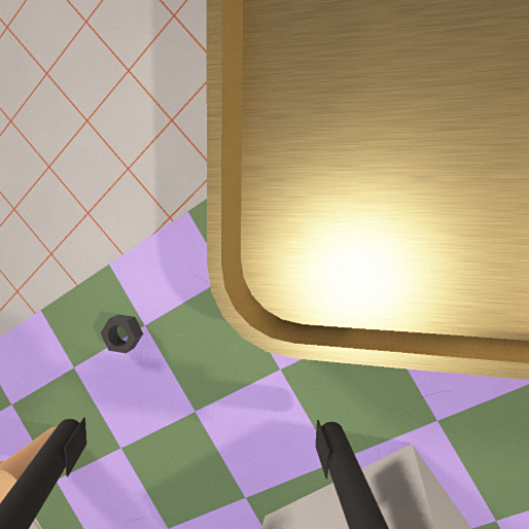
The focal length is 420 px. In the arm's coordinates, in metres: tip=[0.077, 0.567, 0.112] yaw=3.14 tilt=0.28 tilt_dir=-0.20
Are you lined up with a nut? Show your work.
Nut: pixel (114, 337)
Going straight down, the gripper lands at: (227, 394)
Error right in the picture ≈ -0.057 m
Error up in the picture ≈ 0.023 m
Picture right, in the arm's axes = (cos(yaw), sin(yaw)) = (cos(3.14), sin(3.14)) = (-1.000, 0.002)
Picture up, in the arm's axes = (-sin(yaw), cos(yaw)) = (-0.002, -1.000)
Move = error right × picture right + error up × picture up = -0.057 × (-1.000, 0.002) + 0.023 × (-0.002, -1.000) = (0.057, -0.023) m
Goal = tip + move = (0.077, 0.567) + (0.057, -0.023) = (0.134, 0.544) m
Length of the move = √(0.057² + (-0.023)²) = 0.061 m
Lined up (within 0.02 m)? 0.061 ≥ 0.02, so no
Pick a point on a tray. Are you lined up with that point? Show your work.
Tray: pixel (372, 175)
Going straight down, the gripper lands at: (227, 394)
Error right in the picture ≈ 0.058 m
Error up in the picture ≈ 0.100 m
Picture right, in the arm's axes = (cos(yaw), sin(yaw)) = (cos(3.14), sin(3.14)) = (-1.000, 0.002)
Picture up, in the arm's axes = (-sin(yaw), cos(yaw)) = (-0.002, -1.000)
Move = error right × picture right + error up × picture up = 0.058 × (-1.000, 0.002) + 0.100 × (-0.002, -1.000) = (-0.058, -0.100) m
Goal = tip + move = (0.077, 0.567) + (-0.058, -0.100) = (0.019, 0.467) m
Length of the move = √((-0.058)² + (-0.100)²) = 0.116 m
Lined up (within 0.02 m)? 0.116 ≥ 0.02, so no
